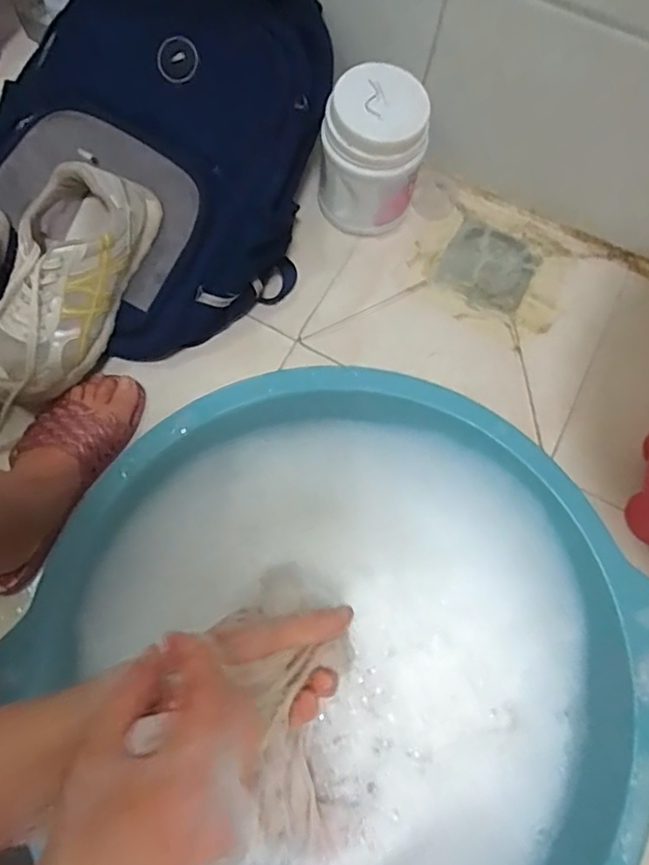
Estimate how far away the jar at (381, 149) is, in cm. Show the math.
Edge pixels: (394, 65), (352, 235)
Actual size ≈ 19.4 cm
Size in pixels = √((394 − 352)² + (235 − 65)²) = 175 px
Focal length ≈ 600 px
Distance from the camera = focal length × actual size ÷ size in pixels = 600 × 19.4 ÷ 175 = 66.5 cm
